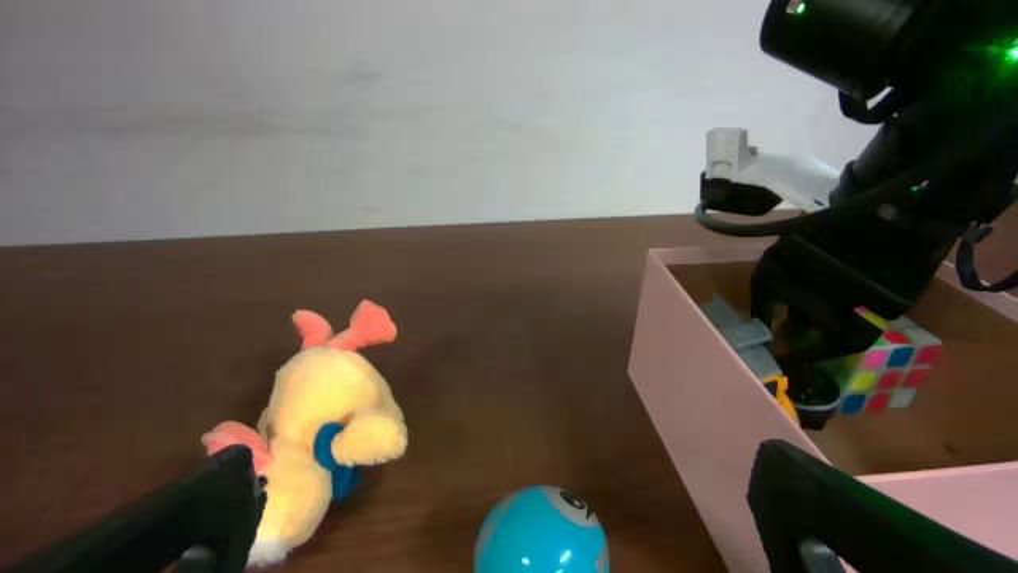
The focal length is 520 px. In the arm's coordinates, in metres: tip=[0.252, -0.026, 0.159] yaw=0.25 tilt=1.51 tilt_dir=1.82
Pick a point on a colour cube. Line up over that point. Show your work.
Colour cube: pixel (882, 374)
Where the gripper would land: below the image
Error right in the image ≈ 0.248 m
Error up in the image ≈ 0.201 m
Image right, in the arm's axes = (cos(yaw), sin(yaw)) = (cos(0.25), sin(0.25)) = (0.969, 0.247)
Image up, in the arm's axes = (-sin(yaw), cos(yaw)) = (-0.247, 0.969)
Move = error right × image right + error up × image up = 0.248 × (0.969, 0.247) + 0.201 × (-0.247, 0.969) = (0.191, 0.256) m
Goal = tip + move = (0.252, -0.026) + (0.191, 0.256) = (0.443, 0.230) m
Distance to move = √(0.191² + 0.256²) = 0.319 m
Lined up already (within 0.02 m)? 0.319 ≥ 0.02, so no
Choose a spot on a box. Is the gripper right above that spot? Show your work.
Box: pixel (931, 451)
Where the gripper would land: below the image
Error right in the image ≈ 0.272 m
Error up in the image ≈ 0.166 m
Image right, in the arm's axes = (cos(yaw), sin(yaw)) = (cos(0.25), sin(0.25)) = (0.969, 0.247)
Image up, in the arm's axes = (-sin(yaw), cos(yaw)) = (-0.247, 0.969)
Move = error right × image right + error up × image up = 0.272 × (0.969, 0.247) + 0.166 × (-0.247, 0.969) = (0.223, 0.228) m
Goal = tip + move = (0.252, -0.026) + (0.223, 0.228) = (0.475, 0.202) m
Distance to move = √(0.223² + 0.228²) = 0.319 m
Lined up (within 0.02 m)? 0.319 ≥ 0.02, so no
